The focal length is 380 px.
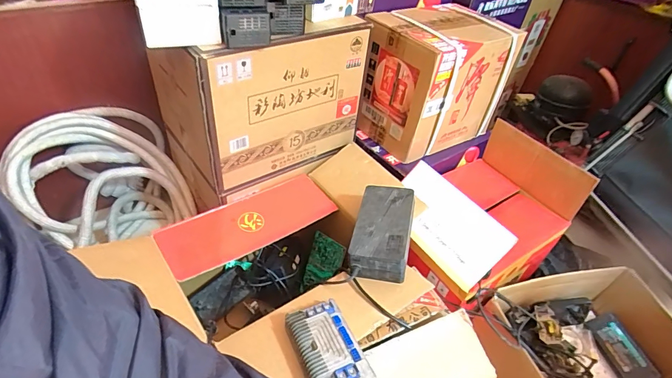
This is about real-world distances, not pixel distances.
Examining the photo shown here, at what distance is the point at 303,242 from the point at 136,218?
0.515m

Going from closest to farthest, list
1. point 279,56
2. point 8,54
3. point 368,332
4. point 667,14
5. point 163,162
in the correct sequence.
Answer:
point 368,332
point 279,56
point 8,54
point 163,162
point 667,14

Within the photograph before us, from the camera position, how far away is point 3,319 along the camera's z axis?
0.205 m

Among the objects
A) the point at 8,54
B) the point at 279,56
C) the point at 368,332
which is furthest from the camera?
the point at 8,54

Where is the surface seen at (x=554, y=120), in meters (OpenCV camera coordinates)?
(0.749, -0.236, 1.308)

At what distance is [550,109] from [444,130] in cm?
60.9

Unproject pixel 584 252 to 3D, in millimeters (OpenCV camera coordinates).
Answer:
(730, 186, 1120)

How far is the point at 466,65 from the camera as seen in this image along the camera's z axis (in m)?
0.825

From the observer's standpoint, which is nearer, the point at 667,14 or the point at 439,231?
the point at 439,231

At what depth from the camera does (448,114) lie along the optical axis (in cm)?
91.3

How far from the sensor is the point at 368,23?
0.810m

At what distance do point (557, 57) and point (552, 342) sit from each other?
108.1cm

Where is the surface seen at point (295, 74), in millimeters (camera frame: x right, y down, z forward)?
(-80, -228, 754)

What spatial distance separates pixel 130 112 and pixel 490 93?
0.936 metres

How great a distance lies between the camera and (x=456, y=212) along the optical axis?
0.792 meters

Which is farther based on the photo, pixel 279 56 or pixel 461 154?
pixel 461 154

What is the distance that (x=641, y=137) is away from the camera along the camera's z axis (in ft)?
3.221

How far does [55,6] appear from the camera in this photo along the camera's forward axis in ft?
2.621

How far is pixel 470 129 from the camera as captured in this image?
101.5 centimetres

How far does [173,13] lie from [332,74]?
33.2cm

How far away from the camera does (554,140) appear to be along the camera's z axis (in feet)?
4.323

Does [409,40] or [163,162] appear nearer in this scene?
[409,40]

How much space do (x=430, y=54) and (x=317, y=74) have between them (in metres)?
0.231
